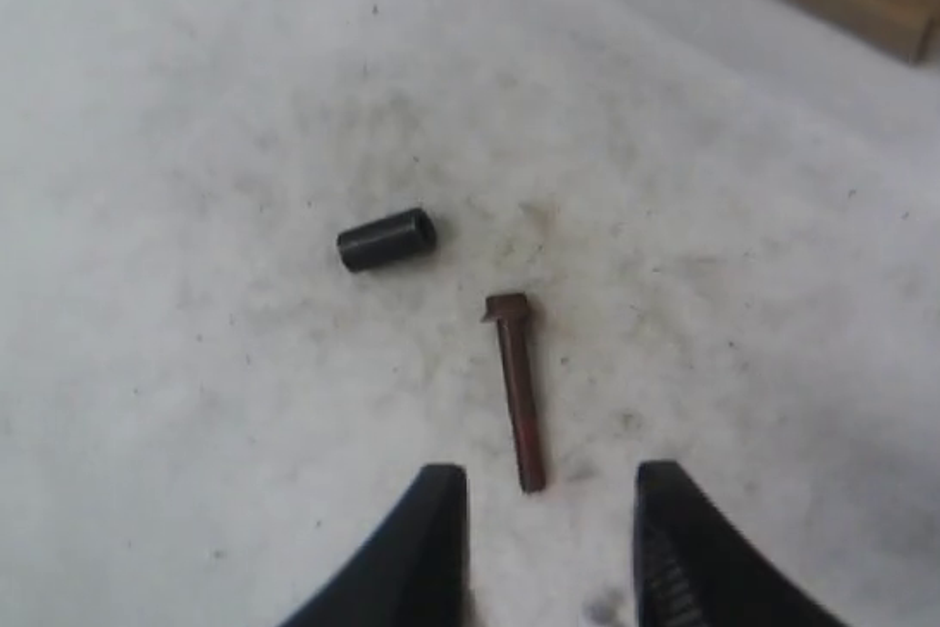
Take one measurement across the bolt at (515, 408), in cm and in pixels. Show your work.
True span ≈ 7.2 cm
Edge pixels: (506, 293), (523, 490)
Span in pixels = sqrt((523 - 506)^2 + (490 - 293)^2) = 198 px
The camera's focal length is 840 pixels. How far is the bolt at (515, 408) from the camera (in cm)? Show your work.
Depth = focal length * true span / span in pixels = 840 * 7.2 / 198 = 30.5 cm
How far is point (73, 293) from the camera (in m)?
0.38
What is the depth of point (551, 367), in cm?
31.2
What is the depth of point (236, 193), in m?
0.36
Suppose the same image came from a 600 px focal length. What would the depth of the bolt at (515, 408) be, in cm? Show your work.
Depth = focal length * true span / span in pixels = 600 * 7.2 / 198 = 21.8 cm
